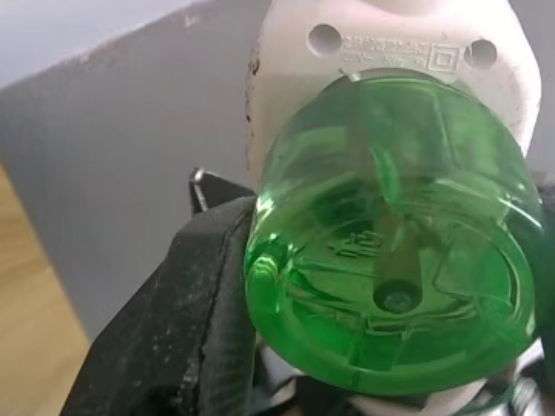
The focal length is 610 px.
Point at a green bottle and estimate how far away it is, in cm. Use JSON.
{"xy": [398, 254], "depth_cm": 7.7}
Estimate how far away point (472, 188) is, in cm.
7.2
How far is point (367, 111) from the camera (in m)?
0.083
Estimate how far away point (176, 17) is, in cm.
69.3
